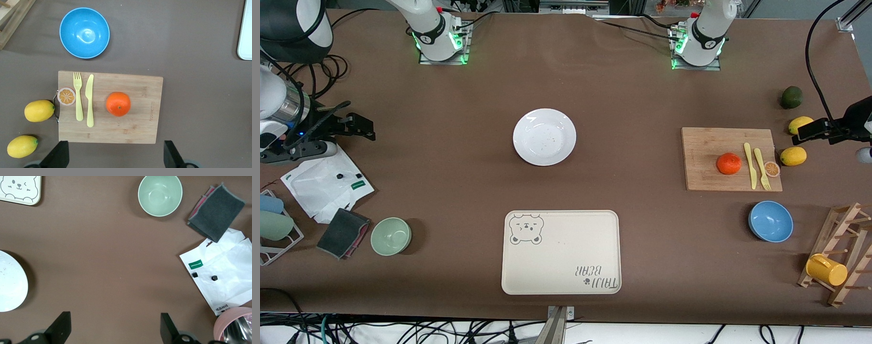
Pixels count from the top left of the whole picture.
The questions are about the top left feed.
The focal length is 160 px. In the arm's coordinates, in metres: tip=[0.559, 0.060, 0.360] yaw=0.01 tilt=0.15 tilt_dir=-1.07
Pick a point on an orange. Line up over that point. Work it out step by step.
Orange: at (118, 104)
Going straight down, the gripper lands at: (115, 78)
Offset right in the image ~ 0.004 m
Offset up in the image ~ -0.065 m
Image right, in the arm's axes = (cos(yaw), sin(yaw)) = (cos(0.01), sin(0.01)) = (1.000, 0.010)
Image up, in the arm's axes = (-sin(yaw), cos(yaw)) = (-0.010, 1.000)
Move = offset right * image right + offset up * image up = 0.004 * (1.000, 0.010) + (-0.065) * (-0.010, 1.000) = (0.005, -0.065) m
New position = tip + move = (0.559, 0.060) + (0.005, -0.065) = (0.564, -0.005) m
Distance to move = sqrt(0.005**2 + (-0.065)**2) = 0.065 m
Lined up already (within 0.02 m)? 0.065 >= 0.02, so no
